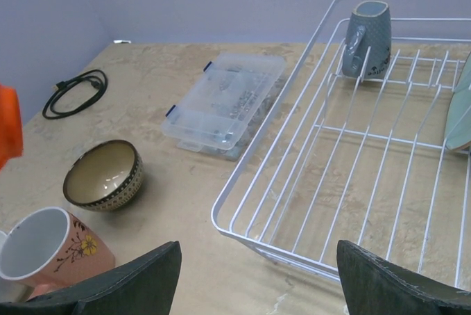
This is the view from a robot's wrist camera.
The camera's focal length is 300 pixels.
[request] Which thirds line could the brown bowl near (103, 180) reach without crossing the centre of the frame: right or left?
A) right
B) left
[reply] B) left
[request] If the camera pans steadily, which direction, right or left, makes the brown bowl near (103, 180) drop out of view soonest?
A) right
B) left
[reply] A) right
